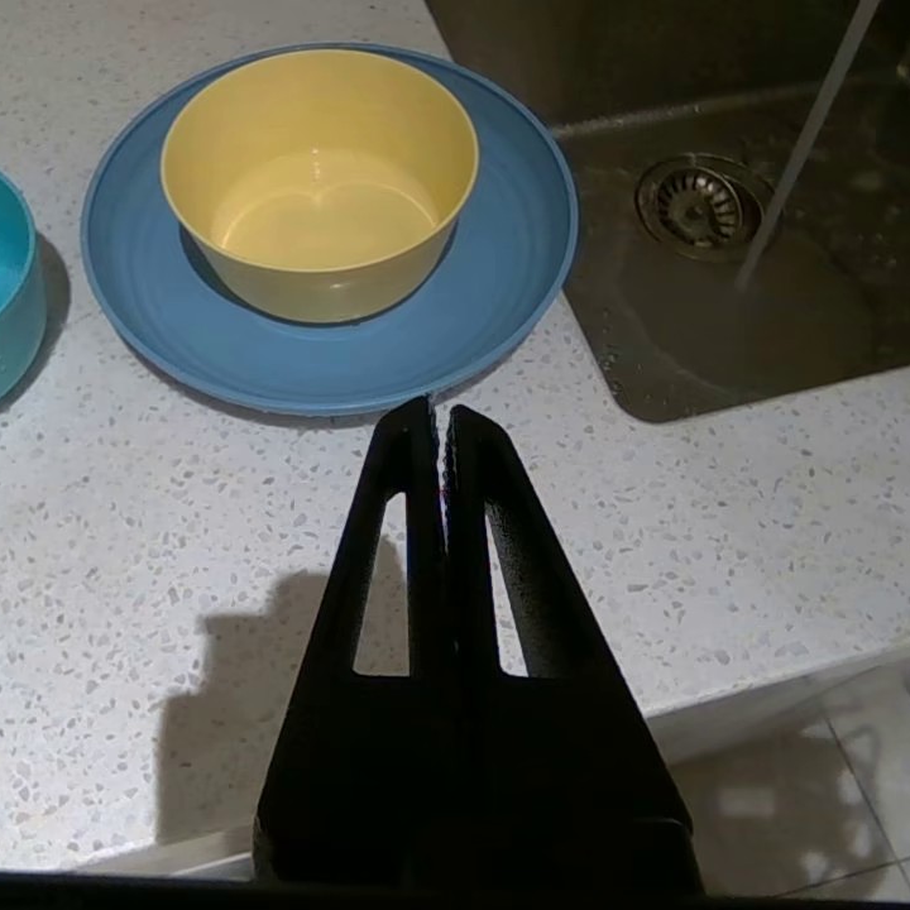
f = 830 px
For this image, determine the depth of the plate. [millimetres] Leave out the unit.
335
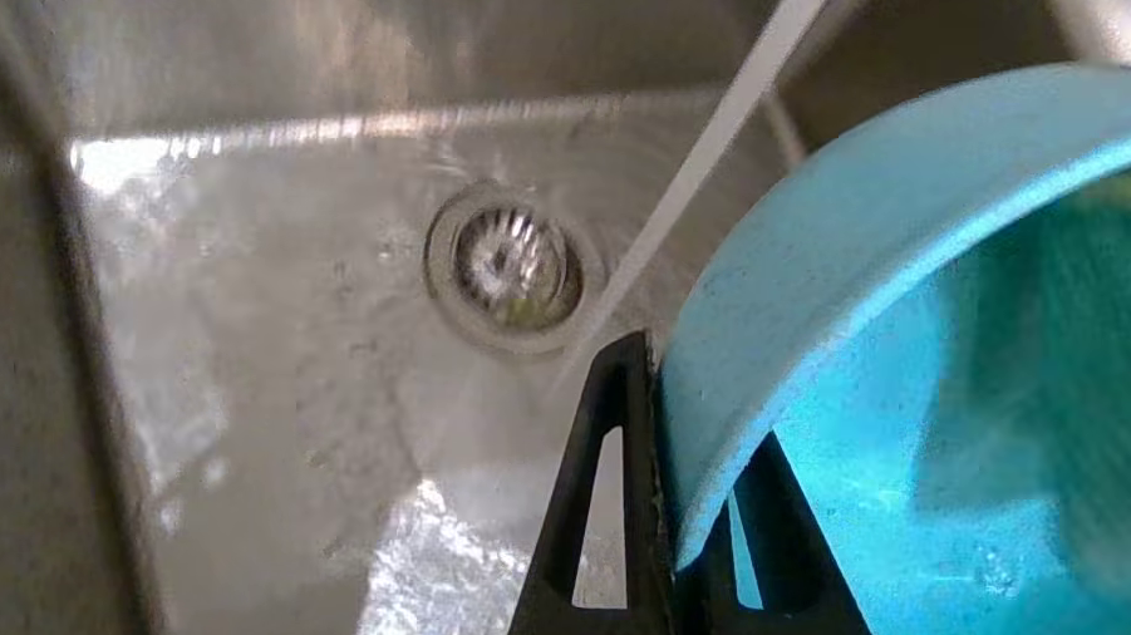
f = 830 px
For this image, determine the depth of the drain strainer. [millimetres] Leave out the unit.
500
